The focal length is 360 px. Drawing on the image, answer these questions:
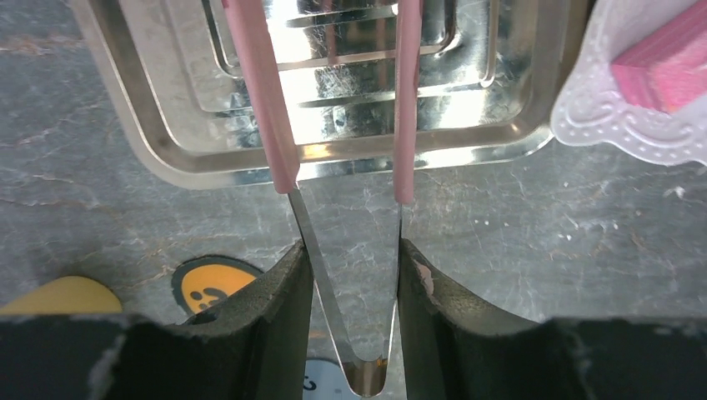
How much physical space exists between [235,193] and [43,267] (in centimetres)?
17.4

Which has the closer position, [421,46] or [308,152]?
[421,46]

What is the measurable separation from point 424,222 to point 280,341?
7.27 inches

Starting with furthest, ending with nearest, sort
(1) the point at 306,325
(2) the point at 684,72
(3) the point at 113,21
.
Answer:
(3) the point at 113,21 > (2) the point at 684,72 > (1) the point at 306,325

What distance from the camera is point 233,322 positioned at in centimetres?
6.9

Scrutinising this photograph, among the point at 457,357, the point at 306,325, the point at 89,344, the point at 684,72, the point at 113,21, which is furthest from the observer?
the point at 113,21

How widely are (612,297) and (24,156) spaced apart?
431 mm

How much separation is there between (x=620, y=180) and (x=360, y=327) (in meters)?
0.214

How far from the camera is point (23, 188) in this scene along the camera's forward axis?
0.245m

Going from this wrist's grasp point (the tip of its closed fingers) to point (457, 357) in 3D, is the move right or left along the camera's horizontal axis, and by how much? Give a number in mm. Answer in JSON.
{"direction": "right", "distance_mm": 17}

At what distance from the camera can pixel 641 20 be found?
18.5 centimetres

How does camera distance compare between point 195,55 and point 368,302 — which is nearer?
point 195,55

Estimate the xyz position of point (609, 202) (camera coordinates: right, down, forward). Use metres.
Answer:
(0.168, 0.001, 0.240)

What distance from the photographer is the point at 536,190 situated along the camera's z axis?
9.32 inches

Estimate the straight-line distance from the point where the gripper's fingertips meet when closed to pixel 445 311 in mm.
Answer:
75

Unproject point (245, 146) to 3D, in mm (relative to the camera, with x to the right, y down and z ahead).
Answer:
(-72, -35, 227)

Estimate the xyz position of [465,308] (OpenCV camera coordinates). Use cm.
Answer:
(2.3, 2.4, 7.9)

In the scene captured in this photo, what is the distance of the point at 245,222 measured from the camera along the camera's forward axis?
25.4 cm

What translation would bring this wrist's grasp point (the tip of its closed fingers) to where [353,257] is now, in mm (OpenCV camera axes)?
(-2, 22, 111)

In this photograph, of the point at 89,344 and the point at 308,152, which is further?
the point at 308,152

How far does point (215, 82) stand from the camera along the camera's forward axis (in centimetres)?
20.9

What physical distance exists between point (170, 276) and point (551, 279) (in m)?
0.292

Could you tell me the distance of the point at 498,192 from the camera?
23.8 centimetres

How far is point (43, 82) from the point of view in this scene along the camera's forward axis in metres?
0.211

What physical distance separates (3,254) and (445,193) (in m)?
0.332

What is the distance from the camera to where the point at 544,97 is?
0.202m

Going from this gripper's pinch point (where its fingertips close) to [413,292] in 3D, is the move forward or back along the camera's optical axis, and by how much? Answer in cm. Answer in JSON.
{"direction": "back", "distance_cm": 5.4}
